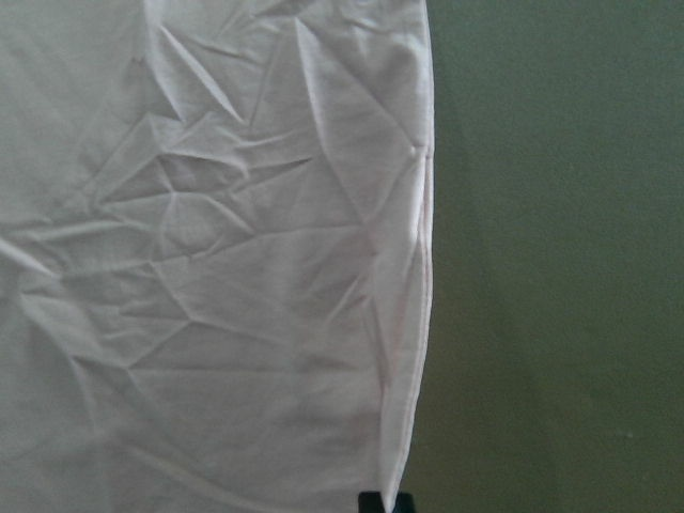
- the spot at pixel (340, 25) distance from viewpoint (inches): 7.6
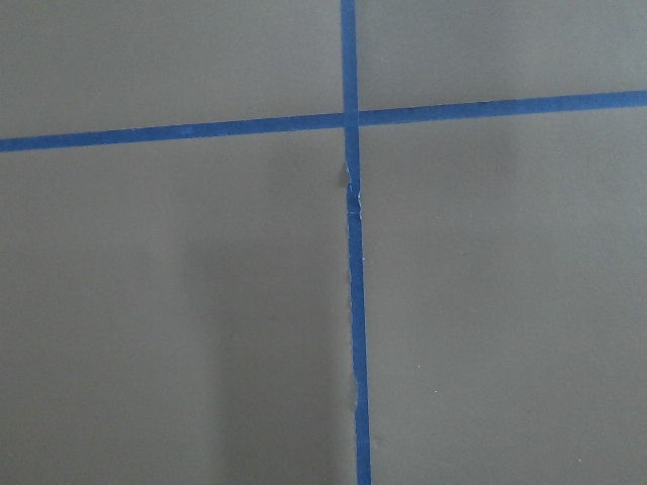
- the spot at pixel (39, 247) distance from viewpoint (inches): 14.2
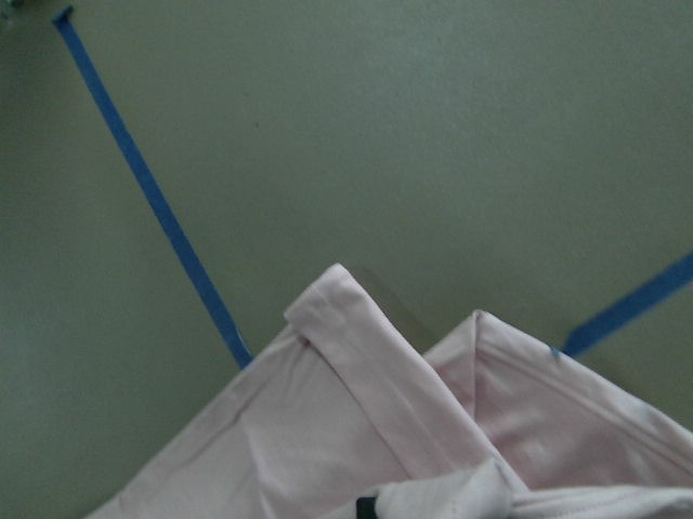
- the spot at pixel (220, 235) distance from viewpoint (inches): 10.7
